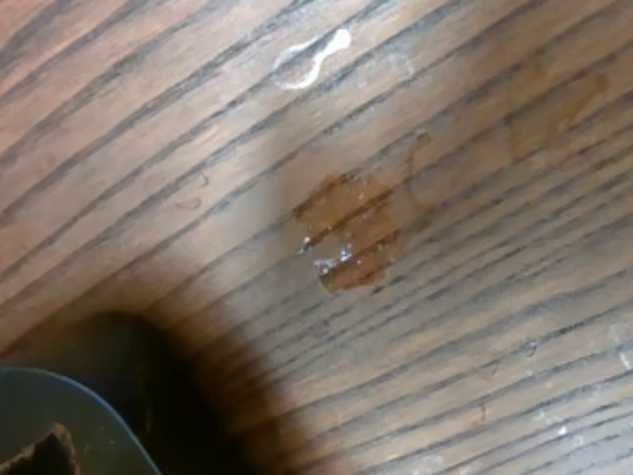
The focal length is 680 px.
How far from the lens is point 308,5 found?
0.526 feet

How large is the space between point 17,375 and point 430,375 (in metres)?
0.100

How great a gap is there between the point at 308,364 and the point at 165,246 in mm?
50

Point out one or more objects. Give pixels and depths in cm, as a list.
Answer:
- brown stain [350, 234]: 17.6 cm

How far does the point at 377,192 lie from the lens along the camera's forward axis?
0.172 meters

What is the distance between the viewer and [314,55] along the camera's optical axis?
164mm

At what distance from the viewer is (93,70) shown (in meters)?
0.174

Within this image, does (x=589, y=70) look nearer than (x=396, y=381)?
Yes

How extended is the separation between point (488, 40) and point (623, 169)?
0.150 ft

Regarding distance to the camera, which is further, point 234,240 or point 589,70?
point 234,240

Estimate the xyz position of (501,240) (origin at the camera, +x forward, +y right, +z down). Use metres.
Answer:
(0.170, 0.047, 0.001)

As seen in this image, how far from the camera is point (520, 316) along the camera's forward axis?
0.176 m

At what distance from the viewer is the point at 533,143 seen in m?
0.161

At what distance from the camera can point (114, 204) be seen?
185 millimetres

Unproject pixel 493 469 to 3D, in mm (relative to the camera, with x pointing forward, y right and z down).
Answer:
(191, 51, 66)

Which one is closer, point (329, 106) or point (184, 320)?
point (329, 106)

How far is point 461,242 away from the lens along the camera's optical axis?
0.564ft

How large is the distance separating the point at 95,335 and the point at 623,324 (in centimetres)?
13.8
